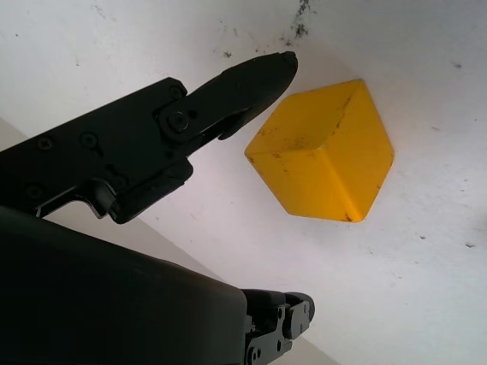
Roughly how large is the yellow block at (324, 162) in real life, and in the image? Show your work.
Physical size: about 7.1 cm
Edge pixels: (295, 94), (349, 221)
Size in pixels = sqrt((349 - 295)^2 + (221 - 94)^2) = 138 px
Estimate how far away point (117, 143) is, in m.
0.08
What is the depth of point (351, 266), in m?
0.30
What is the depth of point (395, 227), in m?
0.22
